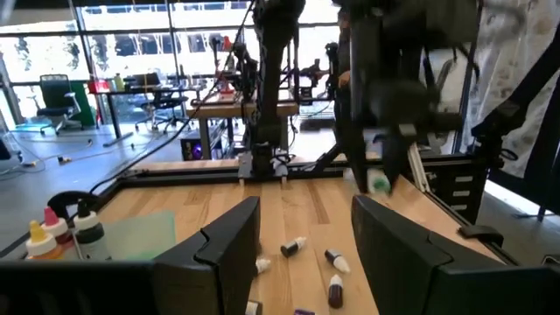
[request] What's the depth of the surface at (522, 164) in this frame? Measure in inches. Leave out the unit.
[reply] 87.3
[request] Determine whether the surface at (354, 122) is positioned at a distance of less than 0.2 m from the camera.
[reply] No
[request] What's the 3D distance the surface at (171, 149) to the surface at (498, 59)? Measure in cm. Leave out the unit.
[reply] 356.2
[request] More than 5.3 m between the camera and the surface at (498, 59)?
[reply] No
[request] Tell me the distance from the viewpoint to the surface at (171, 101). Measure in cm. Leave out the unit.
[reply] 387.9
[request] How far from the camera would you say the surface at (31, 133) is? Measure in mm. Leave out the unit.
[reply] 4077
